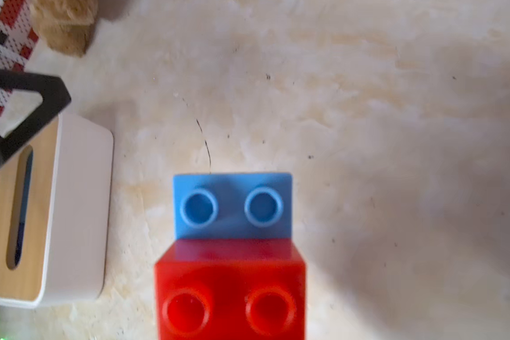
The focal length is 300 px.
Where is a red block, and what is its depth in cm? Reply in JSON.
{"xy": [228, 285], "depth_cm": 6.3}
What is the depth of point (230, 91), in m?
0.268
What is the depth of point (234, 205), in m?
0.078
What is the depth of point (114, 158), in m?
0.332
